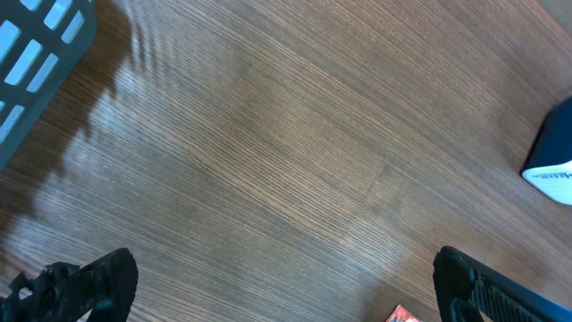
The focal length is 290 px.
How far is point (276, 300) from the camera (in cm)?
26.3
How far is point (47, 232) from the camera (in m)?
0.22
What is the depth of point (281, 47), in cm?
26.9
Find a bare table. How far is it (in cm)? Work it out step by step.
Location: (267, 134)
Endpoints: (12, 161), (522, 161)
Apparent span = 522 - 12 = 510 px
Physical span ≈ 50.1 cm
Distance = focal length * physical span / apparent span = 290 * 50.1 / 510 = 28.5 cm
